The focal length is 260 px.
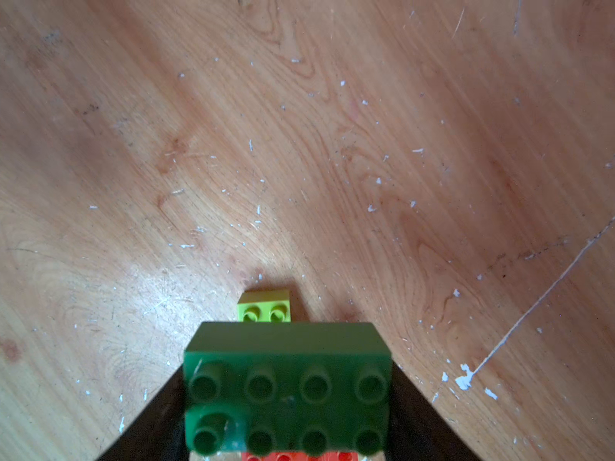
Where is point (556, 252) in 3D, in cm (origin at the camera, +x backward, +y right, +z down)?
(-18.9, 16.9, 1.4)

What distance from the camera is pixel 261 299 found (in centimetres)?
16.5

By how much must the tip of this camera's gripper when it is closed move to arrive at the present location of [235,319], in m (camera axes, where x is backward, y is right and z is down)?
(-0.080, -0.044, 0.008)

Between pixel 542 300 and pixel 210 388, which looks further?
pixel 542 300

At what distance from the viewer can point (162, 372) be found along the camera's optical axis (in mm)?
175

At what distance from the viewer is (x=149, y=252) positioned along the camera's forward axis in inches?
6.67

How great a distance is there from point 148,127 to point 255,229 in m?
0.096

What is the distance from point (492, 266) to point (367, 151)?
0.113 meters

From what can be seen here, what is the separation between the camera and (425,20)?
17.3 cm

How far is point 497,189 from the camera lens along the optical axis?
0.603 feet

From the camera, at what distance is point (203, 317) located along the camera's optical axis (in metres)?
0.175

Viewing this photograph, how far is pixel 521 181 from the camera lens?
18.4 cm

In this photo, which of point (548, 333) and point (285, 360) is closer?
point (285, 360)

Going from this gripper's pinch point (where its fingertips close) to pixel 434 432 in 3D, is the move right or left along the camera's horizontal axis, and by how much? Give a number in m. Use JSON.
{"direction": "right", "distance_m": 0.034}

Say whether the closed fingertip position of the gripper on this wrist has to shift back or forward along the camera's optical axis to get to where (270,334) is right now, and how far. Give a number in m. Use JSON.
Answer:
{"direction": "back", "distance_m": 0.018}

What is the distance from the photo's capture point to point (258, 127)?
17.0 cm

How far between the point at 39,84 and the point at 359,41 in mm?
214

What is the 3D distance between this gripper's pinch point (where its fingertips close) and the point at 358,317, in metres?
0.096

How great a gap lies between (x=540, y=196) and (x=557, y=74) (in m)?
0.075

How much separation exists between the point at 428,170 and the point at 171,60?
0.184 meters

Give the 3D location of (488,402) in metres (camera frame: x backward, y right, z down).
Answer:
(-0.193, 0.126, 0.112)

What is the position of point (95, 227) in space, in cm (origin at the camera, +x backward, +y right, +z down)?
(-16.6, -14.4, -0.2)

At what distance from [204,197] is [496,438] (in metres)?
0.257

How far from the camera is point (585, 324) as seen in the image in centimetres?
19.4

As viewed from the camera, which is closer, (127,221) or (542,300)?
(127,221)
